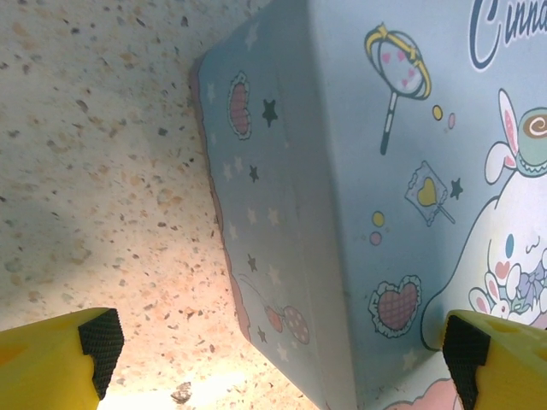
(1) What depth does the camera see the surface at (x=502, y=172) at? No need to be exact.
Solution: 10 cm
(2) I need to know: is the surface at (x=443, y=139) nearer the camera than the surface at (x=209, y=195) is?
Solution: yes
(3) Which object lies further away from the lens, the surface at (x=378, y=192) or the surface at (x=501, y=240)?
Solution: the surface at (x=501, y=240)
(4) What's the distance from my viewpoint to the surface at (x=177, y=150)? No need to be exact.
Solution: 12 cm
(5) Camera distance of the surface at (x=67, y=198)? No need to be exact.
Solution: 10 cm
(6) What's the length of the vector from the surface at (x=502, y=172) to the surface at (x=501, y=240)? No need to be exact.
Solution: 2 cm
